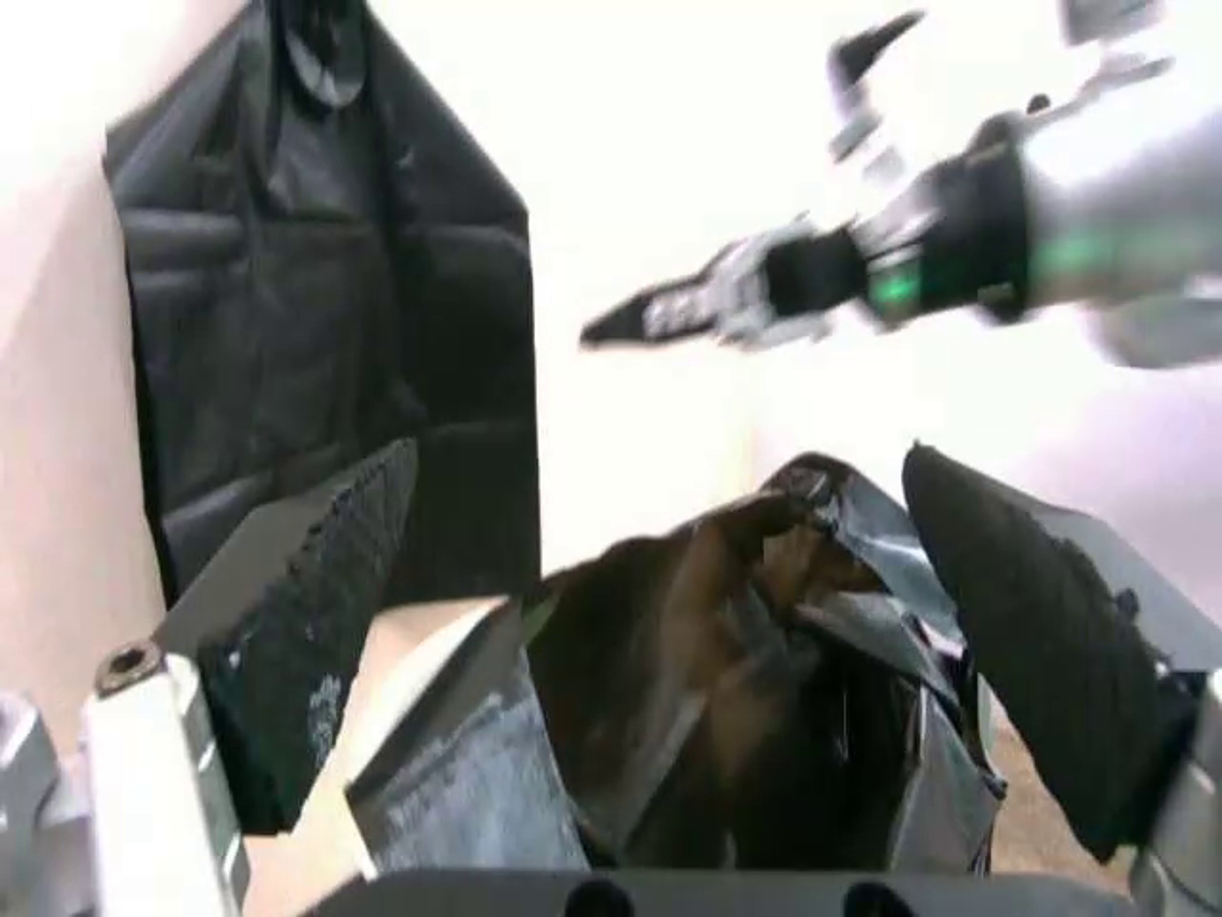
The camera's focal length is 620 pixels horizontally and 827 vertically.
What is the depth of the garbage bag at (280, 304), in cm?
42.3
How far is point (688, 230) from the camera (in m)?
0.776
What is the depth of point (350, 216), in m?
0.448
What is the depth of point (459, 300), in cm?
49.0
